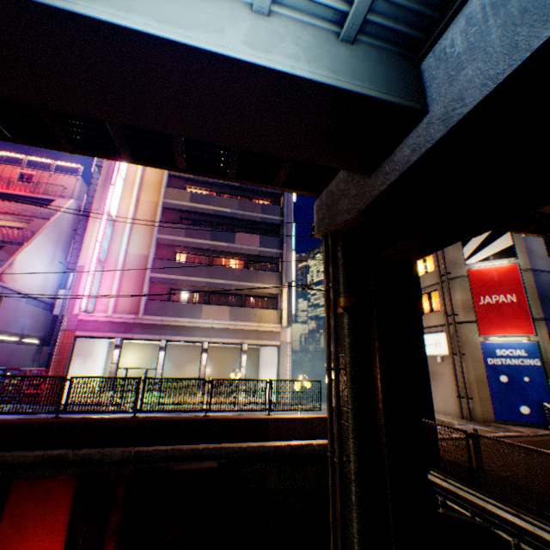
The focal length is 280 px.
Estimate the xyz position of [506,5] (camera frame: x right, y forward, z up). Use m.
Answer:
(3.50, 4.15, 4.07)

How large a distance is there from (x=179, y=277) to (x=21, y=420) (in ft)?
43.3

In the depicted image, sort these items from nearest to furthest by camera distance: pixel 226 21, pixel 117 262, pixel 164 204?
pixel 226 21, pixel 117 262, pixel 164 204

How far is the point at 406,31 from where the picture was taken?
5.53 metres

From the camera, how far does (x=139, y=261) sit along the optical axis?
20484 mm

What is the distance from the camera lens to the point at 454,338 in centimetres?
1772

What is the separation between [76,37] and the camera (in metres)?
4.47

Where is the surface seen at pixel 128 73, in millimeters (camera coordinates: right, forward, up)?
(-2670, 5012, 3673)

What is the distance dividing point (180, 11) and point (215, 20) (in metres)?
0.57

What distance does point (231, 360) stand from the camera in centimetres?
2723

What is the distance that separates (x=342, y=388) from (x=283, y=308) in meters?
12.6

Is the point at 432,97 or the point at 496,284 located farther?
the point at 496,284

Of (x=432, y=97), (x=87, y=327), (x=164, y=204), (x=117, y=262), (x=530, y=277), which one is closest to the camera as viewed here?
(x=432, y=97)

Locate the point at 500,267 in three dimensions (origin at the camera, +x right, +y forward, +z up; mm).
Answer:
(14214, 17328, 460)

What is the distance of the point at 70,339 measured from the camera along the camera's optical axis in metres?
18.0

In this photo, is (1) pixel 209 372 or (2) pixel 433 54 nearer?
(2) pixel 433 54

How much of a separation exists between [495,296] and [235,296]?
18068 millimetres

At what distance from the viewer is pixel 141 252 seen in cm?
2072

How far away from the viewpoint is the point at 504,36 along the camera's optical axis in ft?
13.6

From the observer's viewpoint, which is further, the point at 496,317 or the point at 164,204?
the point at 164,204

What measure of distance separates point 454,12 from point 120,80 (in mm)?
6256

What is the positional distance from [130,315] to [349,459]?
16.7m

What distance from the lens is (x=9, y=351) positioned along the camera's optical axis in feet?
62.7
